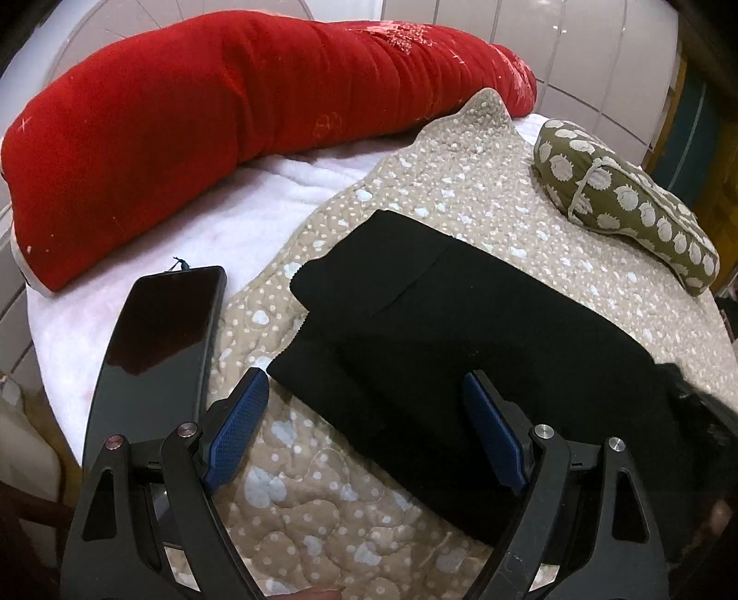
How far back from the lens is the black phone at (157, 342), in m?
Around 0.121 m.

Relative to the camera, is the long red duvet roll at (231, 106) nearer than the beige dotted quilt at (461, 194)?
Yes.

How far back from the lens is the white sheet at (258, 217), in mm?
Around 212 mm.

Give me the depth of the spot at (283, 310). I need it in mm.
Around 154 mm.

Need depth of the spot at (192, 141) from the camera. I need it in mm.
Around 159 mm.

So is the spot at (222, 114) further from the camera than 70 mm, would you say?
Yes.

